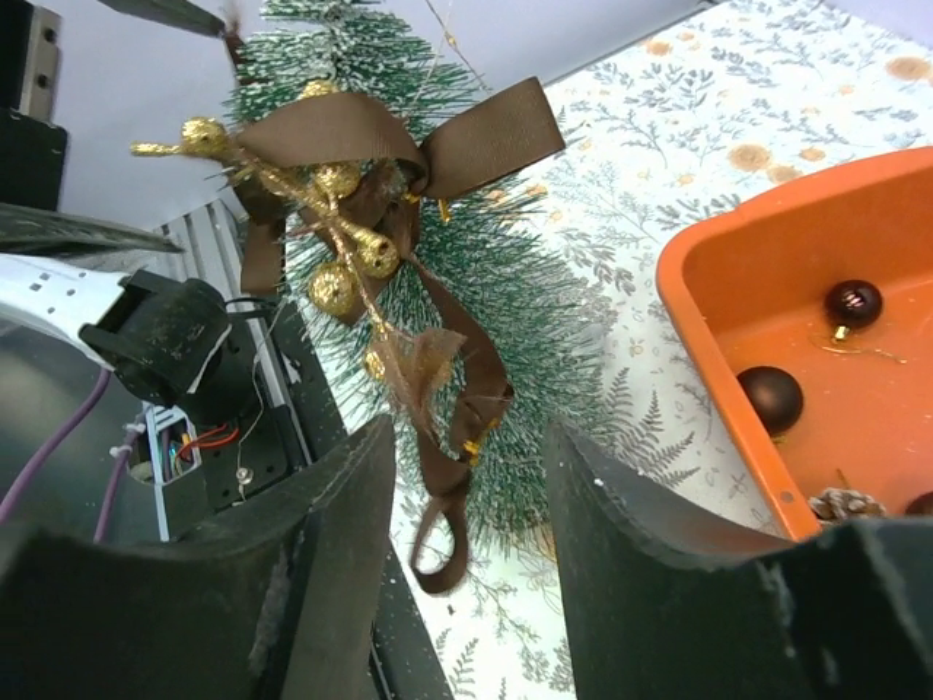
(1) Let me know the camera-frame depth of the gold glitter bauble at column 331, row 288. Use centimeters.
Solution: I'd estimate 17.2 cm.
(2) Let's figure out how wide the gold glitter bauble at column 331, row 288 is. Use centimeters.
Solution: Around 1.4 cm across.
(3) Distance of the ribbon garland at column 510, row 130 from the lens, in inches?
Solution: Depth: 5.9 in.
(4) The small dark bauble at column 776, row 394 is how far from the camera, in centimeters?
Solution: I'd say 37.2 cm.
